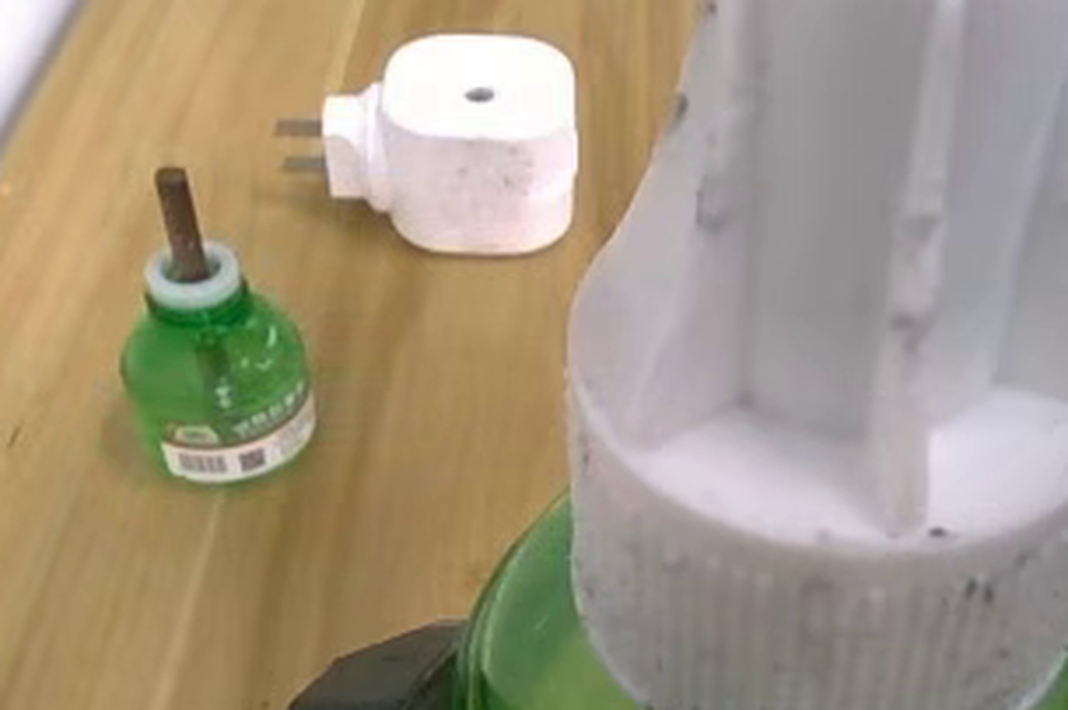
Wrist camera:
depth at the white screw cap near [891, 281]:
5.7 centimeters
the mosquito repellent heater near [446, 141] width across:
7.6 centimeters
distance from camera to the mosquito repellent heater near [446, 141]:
38.5 centimeters
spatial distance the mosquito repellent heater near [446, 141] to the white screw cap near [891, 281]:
34.9 centimeters
